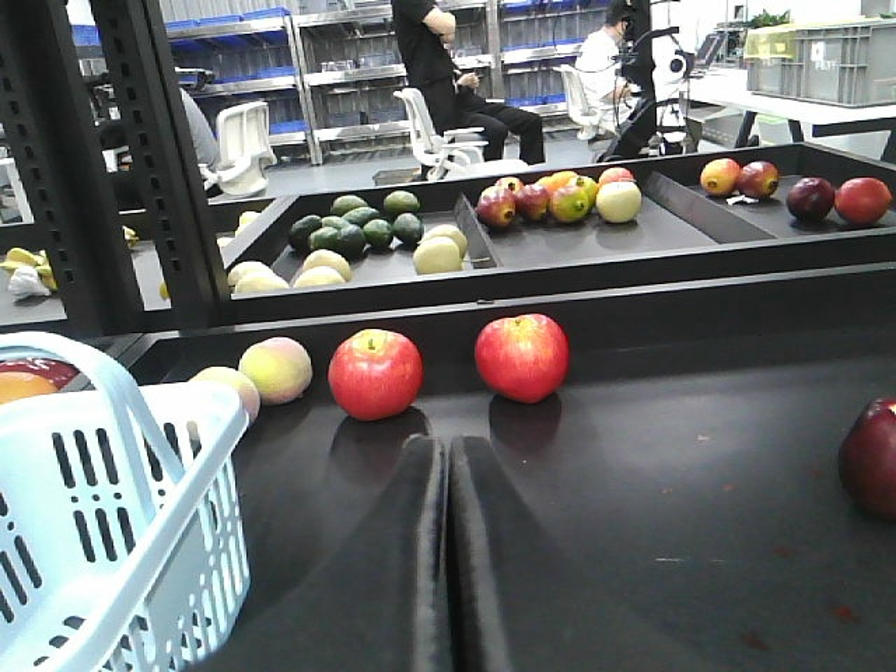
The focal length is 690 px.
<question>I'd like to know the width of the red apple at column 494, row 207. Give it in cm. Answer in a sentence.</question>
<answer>The breadth of the red apple at column 494, row 207 is about 7 cm.</answer>
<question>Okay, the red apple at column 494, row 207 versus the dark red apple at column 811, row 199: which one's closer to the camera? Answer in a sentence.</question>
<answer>Of the dark red apple at column 811, row 199 and the red apple at column 494, row 207, the one nearer the lens is the dark red apple.</answer>
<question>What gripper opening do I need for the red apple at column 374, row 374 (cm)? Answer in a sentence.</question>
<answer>Edge to edge, the red apple at column 374, row 374 spans 10 cm.</answer>
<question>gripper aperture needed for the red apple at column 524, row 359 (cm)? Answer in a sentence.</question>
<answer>In reality, the red apple at column 524, row 359 is 10 cm wide.</answer>
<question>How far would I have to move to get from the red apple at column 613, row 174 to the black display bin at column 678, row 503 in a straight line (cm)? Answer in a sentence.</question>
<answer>The red apple at column 613, row 174 and the black display bin at column 678, row 503 are 102 cm apart.</answer>
